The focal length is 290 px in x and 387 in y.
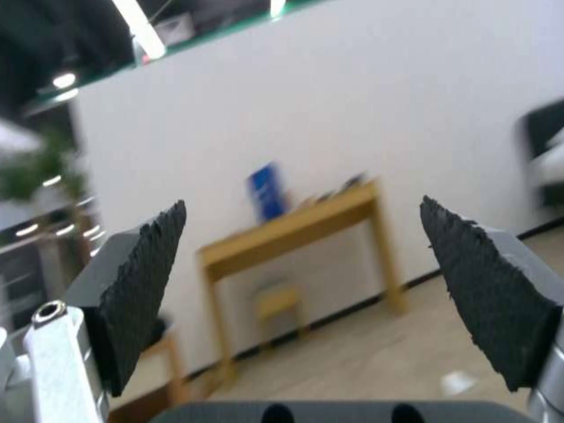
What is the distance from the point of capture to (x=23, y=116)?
4.397 metres

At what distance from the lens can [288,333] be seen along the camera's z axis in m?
2.428

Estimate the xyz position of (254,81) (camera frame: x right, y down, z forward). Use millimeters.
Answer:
(-243, -864, 2555)

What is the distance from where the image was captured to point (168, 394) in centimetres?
171.7

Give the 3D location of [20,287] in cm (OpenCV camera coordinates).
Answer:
(-236.0, 51.7, 258.5)

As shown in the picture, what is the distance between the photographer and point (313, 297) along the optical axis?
2471 mm

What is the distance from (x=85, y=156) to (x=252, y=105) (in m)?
1.493

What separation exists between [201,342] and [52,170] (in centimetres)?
181.0

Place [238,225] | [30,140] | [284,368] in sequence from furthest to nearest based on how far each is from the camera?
[30,140] → [238,225] → [284,368]

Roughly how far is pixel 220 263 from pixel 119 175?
3.765ft

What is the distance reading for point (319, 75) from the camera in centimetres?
257.4

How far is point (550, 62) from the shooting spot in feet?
8.615

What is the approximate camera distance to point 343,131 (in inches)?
100.42

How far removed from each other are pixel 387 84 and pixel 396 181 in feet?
2.163

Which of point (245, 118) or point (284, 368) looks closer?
point (284, 368)

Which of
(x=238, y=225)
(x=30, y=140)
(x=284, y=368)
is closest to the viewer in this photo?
(x=284, y=368)

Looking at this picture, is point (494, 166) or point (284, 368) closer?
point (284, 368)

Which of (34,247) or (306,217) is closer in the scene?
(306,217)

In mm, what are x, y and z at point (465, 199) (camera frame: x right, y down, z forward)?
(1620, -79, 2530)

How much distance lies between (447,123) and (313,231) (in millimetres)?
1428

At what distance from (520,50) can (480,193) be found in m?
1.082

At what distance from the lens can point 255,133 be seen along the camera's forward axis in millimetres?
2531

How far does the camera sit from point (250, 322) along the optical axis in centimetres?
244.2
